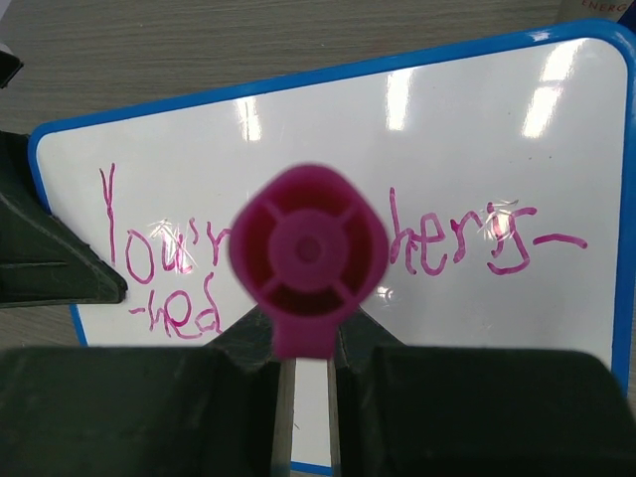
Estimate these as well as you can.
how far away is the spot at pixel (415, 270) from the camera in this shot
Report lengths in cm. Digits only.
18
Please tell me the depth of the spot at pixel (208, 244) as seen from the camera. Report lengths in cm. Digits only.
21
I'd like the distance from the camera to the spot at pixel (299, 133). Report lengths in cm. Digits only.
17
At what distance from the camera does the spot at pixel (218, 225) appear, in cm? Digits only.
20
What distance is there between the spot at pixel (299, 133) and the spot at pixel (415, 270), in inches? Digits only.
3
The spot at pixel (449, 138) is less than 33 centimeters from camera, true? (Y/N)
Y
